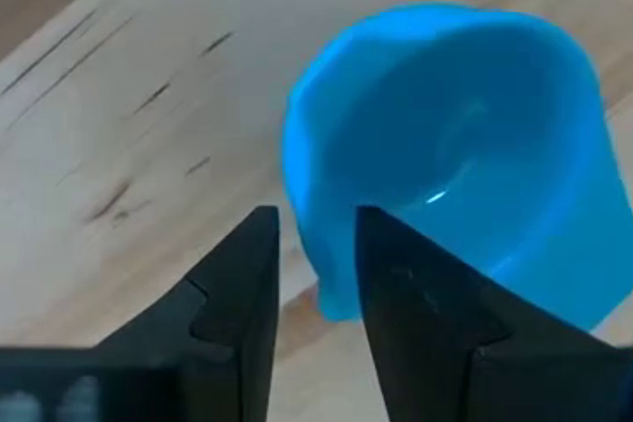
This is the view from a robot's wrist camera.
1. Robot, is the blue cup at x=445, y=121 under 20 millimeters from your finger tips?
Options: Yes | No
No
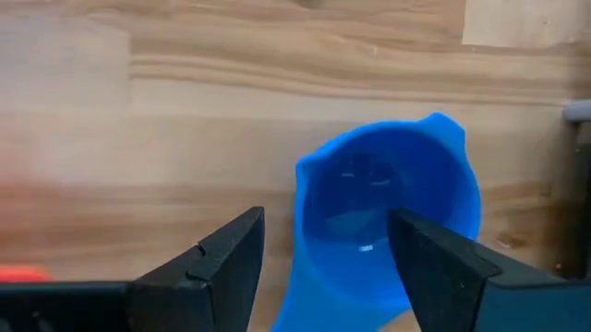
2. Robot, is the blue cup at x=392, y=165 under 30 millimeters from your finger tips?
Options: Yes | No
No
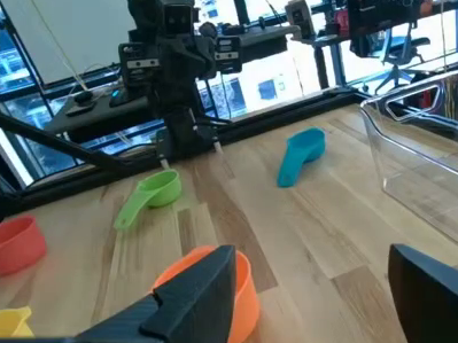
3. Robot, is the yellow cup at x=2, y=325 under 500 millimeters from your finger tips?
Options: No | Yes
Yes
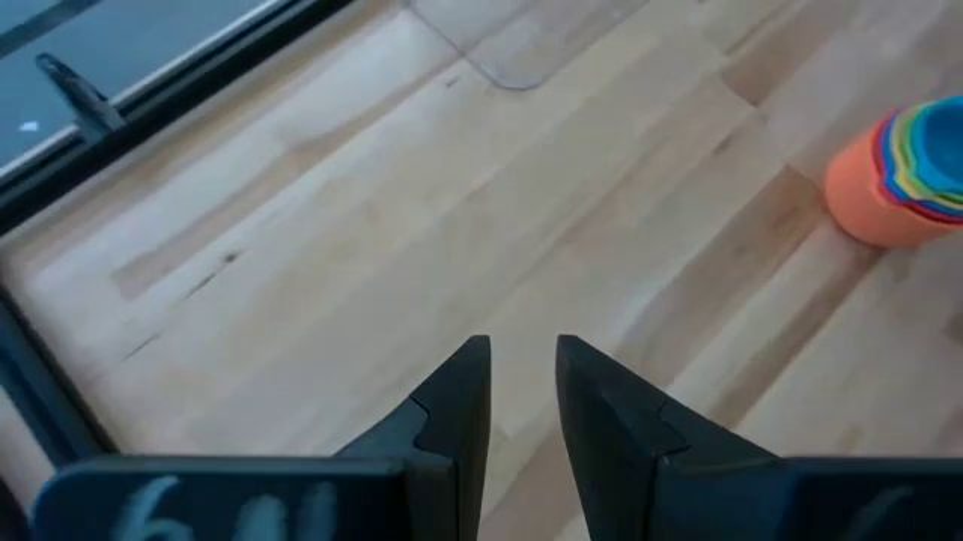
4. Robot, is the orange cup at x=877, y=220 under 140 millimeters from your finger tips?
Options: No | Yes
No
